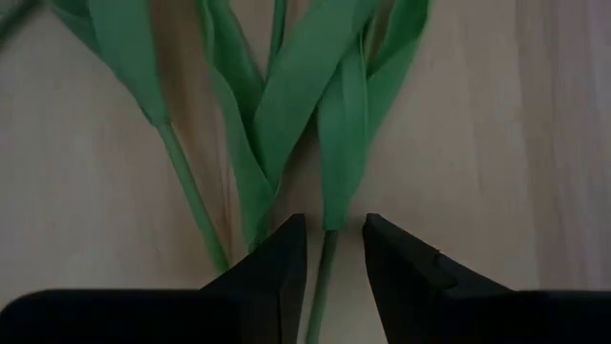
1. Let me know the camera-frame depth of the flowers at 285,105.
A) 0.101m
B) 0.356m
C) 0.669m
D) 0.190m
A) 0.101m
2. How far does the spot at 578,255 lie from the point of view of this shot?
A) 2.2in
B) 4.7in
B) 4.7in
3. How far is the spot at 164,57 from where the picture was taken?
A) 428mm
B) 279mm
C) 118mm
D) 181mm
C) 118mm
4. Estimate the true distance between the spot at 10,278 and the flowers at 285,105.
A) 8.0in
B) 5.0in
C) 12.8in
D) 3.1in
B) 5.0in
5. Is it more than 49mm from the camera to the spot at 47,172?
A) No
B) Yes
B) Yes
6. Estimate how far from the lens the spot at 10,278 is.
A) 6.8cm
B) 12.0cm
B) 12.0cm
